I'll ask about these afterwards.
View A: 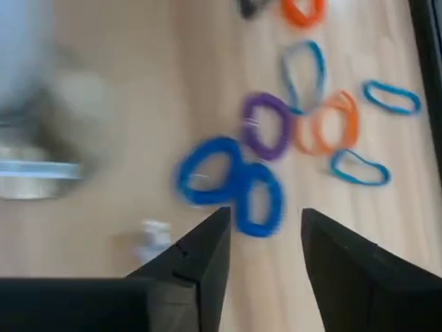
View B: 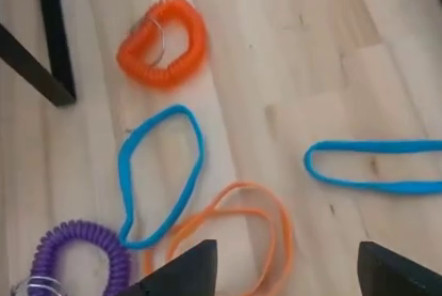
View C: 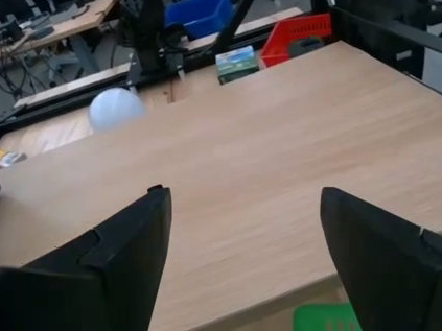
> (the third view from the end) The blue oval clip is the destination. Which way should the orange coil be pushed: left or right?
right
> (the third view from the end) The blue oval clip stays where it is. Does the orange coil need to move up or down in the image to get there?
down
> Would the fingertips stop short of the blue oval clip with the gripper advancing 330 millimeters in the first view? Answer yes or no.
no
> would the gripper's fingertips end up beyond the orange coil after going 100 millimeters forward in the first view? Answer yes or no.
no
